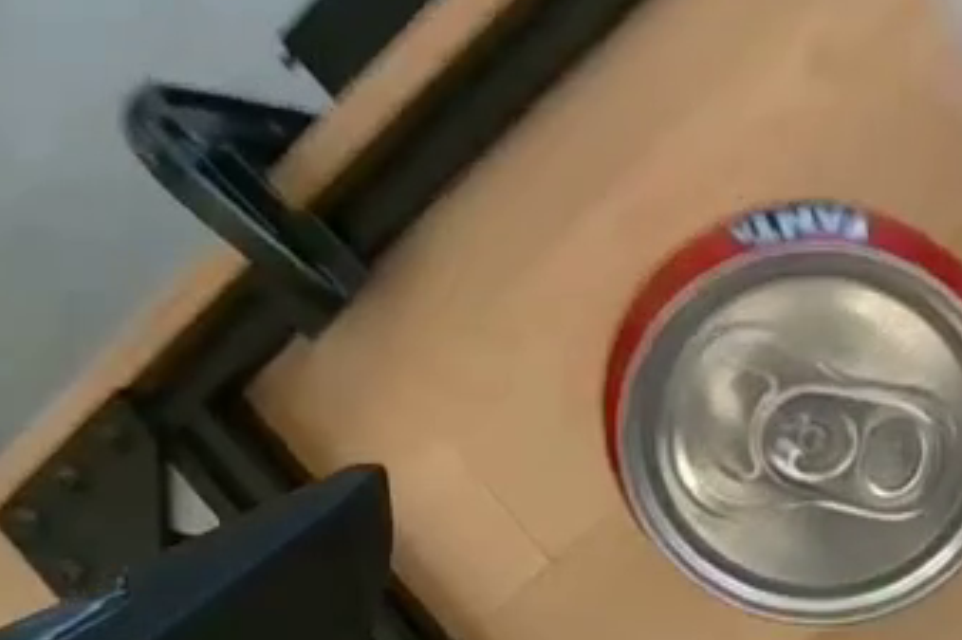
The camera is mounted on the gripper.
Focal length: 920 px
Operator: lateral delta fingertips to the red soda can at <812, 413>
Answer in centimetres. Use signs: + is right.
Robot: 1.8
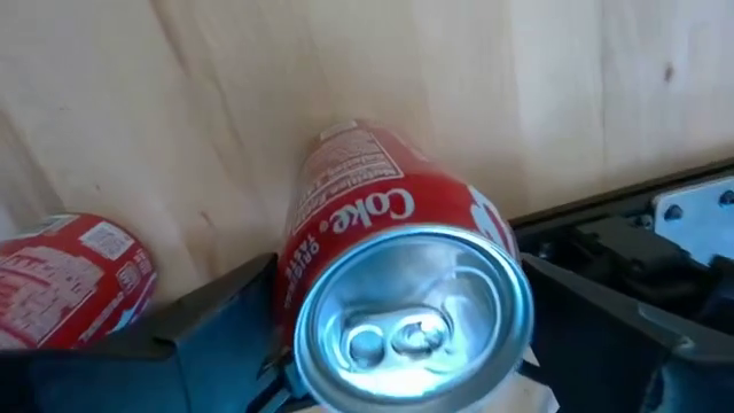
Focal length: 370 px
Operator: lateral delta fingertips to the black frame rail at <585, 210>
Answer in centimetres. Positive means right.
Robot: 10.6
